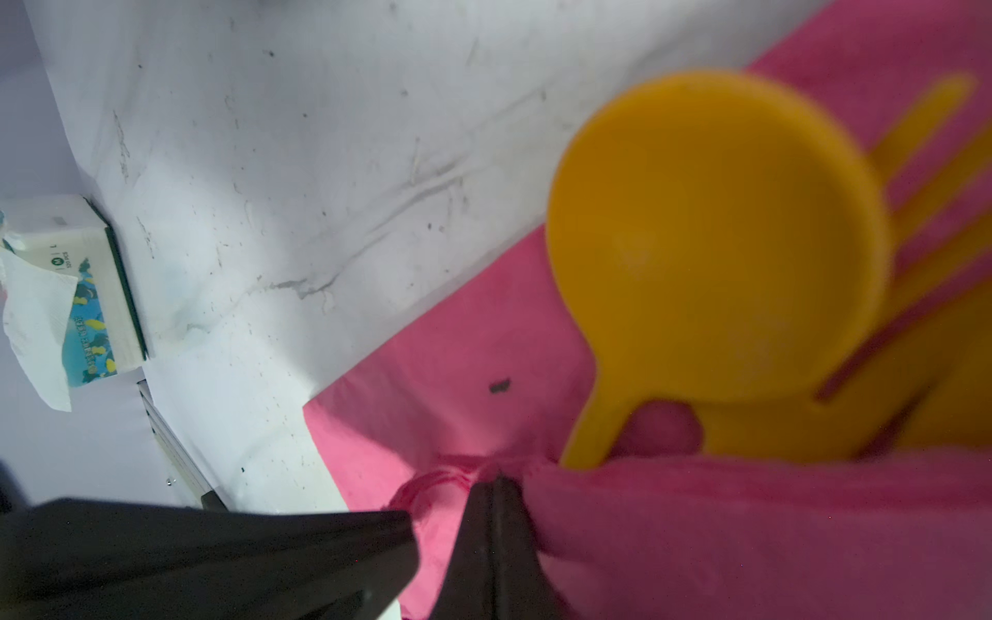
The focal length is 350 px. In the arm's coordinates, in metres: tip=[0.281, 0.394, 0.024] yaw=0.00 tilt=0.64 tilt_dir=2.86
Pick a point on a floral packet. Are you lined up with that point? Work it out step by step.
Floral packet: at (81, 290)
Where the gripper would land, going straight down: (497, 485)
Offset right in the image ≈ -0.399 m
Offset up in the image ≈ -0.004 m
Image right, in the arm's axes = (cos(yaw), sin(yaw)) = (cos(0.00), sin(0.00)) = (1.000, 0.000)
Image up, in the arm's axes = (-sin(yaw), cos(yaw)) = (0.000, 1.000)
Move = offset right × image right + offset up × image up = -0.399 × (1.000, 0.000) + (-0.004) × (0.000, 1.000) = (-0.399, -0.004) m
Goal = tip + move = (0.281, 0.394) + (-0.399, -0.004) = (-0.118, 0.390) m
Length of the move = √((-0.399)² + (-0.004)²) = 0.399 m
Lined up (within 0.02 m)? 0.399 ≥ 0.02, so no
